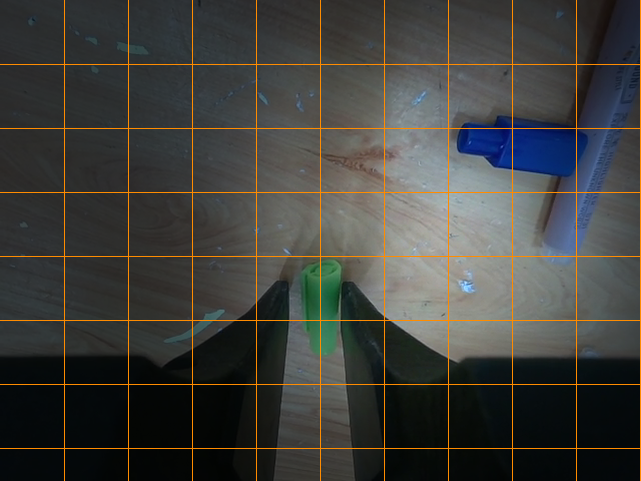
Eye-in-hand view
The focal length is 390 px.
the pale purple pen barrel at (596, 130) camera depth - 4.3 inches
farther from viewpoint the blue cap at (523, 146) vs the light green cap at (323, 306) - The light green cap
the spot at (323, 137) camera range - 4.7 inches
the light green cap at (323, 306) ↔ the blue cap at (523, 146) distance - 3.3 inches
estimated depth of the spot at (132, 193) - 5.2 inches
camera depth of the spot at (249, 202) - 5.2 inches
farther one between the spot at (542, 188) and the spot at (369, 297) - The spot at (369, 297)
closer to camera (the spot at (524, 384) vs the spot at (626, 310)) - The spot at (524, 384)
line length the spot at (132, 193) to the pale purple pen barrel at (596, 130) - 5.7 inches
